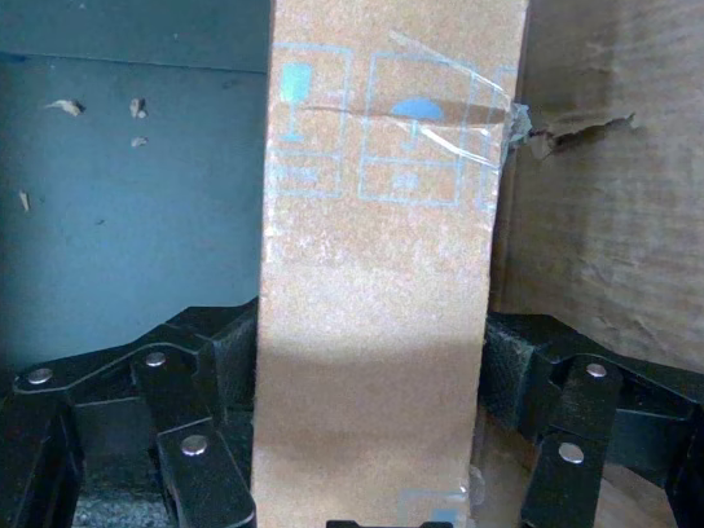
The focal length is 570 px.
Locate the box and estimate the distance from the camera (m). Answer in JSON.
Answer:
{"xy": [379, 210], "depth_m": 0.125}

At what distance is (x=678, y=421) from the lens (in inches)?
4.03

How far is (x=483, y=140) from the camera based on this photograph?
12.5 centimetres

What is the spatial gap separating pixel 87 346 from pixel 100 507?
111 millimetres

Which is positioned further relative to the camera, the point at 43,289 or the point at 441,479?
the point at 43,289

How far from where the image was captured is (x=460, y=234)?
0.127 meters

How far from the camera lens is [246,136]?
27.9cm

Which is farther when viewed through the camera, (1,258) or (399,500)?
(1,258)

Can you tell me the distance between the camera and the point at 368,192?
12.5 centimetres

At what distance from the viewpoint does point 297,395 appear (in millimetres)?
129

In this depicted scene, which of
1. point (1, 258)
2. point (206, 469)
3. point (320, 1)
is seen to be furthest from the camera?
point (1, 258)

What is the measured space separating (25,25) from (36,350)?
0.538 ft

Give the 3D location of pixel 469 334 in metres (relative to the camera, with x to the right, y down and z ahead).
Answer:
(0.027, 0.016, 0.130)

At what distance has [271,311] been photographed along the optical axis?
0.127m

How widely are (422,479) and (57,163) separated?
0.242 m

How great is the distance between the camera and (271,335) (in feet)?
0.417

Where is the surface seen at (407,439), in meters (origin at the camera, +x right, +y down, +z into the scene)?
(0.013, 0.041, 0.131)

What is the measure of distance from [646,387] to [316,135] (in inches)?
3.27

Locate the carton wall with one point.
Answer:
[681, 210]
